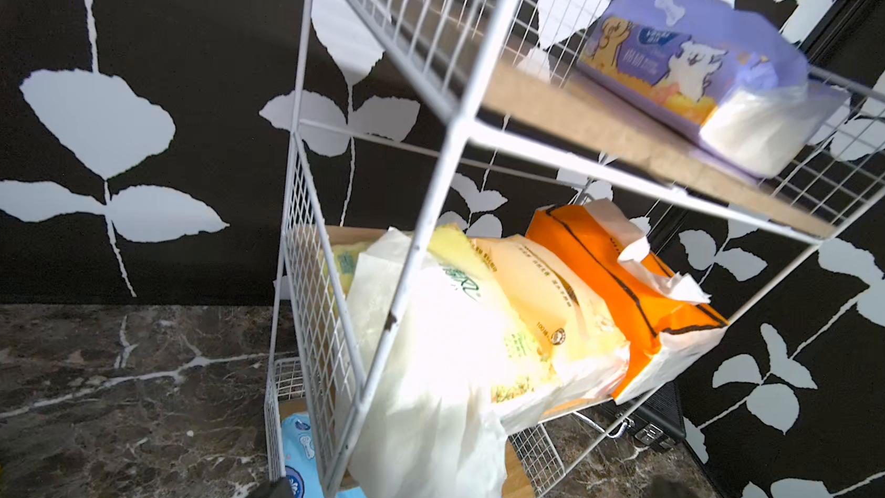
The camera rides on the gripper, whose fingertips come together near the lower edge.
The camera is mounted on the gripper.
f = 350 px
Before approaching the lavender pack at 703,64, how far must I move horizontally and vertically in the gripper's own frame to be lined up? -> right: 125 millimetres, then up: 108 millimetres
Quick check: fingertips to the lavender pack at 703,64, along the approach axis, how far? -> 168 millimetres
